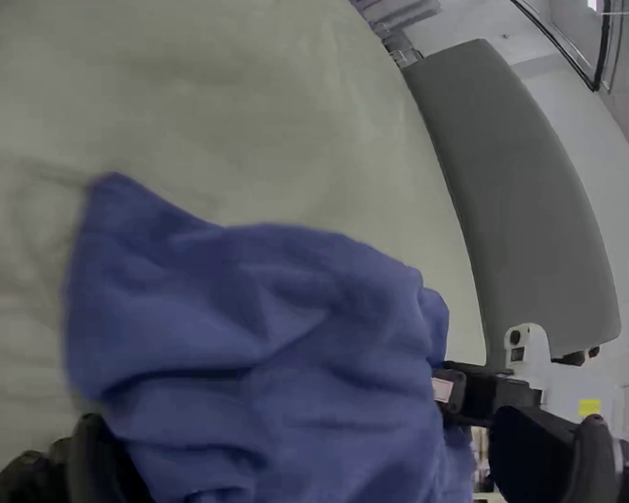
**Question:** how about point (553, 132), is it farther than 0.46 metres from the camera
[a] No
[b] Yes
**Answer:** [b] Yes

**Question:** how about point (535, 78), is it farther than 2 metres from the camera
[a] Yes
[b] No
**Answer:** [a] Yes

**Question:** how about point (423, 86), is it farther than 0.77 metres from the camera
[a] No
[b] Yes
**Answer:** [b] Yes

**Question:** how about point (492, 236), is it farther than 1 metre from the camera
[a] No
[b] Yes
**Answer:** [a] No

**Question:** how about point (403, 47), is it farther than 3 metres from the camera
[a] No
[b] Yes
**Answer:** [b] Yes

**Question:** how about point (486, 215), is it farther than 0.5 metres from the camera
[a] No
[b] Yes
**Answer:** [b] Yes

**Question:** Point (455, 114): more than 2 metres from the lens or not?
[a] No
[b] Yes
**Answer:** [a] No

